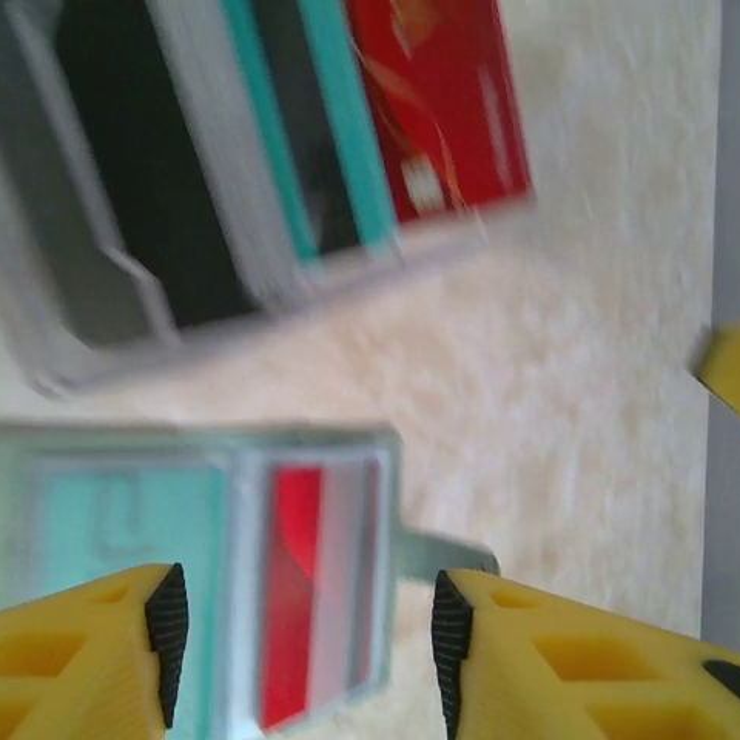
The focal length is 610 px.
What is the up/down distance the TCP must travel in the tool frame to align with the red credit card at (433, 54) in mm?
up 78 millimeters
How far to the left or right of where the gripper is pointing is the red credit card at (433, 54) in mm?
right 32 millimeters
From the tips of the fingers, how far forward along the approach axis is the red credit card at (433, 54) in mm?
109 millimeters
